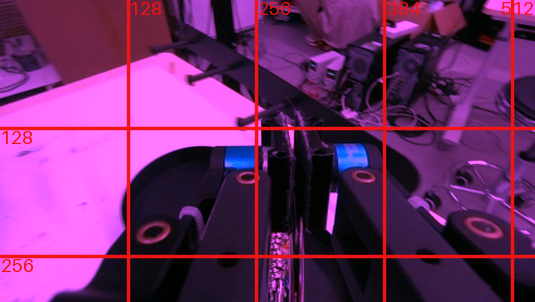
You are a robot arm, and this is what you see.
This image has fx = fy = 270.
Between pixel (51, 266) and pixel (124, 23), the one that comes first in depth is pixel (51, 266).
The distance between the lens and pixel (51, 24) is 1.43 meters.
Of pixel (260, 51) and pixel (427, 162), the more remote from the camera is pixel (260, 51).
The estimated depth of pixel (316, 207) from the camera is 0.09 meters.
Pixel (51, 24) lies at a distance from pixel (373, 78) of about 1.74 meters.
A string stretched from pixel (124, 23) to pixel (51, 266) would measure 1.72 meters.
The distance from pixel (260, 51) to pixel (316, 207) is 2.30 meters.
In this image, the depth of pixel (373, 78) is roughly 1.48 meters.
